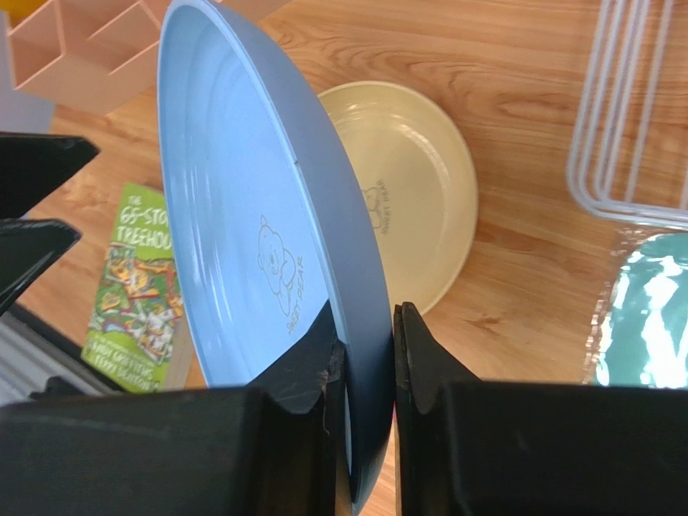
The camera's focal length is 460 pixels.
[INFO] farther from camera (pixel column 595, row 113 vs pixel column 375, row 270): Pixel column 595, row 113.
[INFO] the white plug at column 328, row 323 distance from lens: Not in this picture.
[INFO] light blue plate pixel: column 236, row 194
